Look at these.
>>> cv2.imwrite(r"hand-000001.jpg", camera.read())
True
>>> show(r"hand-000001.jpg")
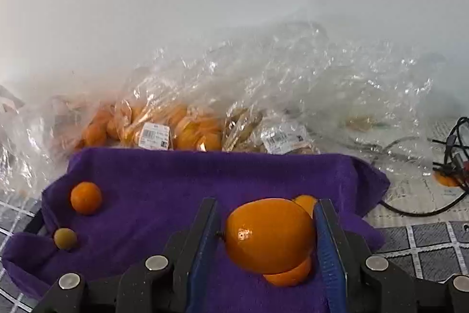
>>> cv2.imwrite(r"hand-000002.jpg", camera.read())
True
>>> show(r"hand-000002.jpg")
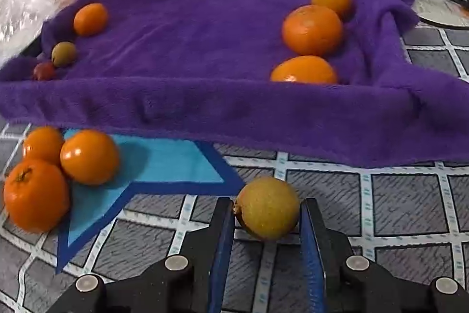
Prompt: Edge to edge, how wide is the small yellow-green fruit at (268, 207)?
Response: Maybe 2.6 cm.

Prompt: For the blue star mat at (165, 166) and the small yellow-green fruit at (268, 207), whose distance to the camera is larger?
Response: The more distant is the blue star mat.

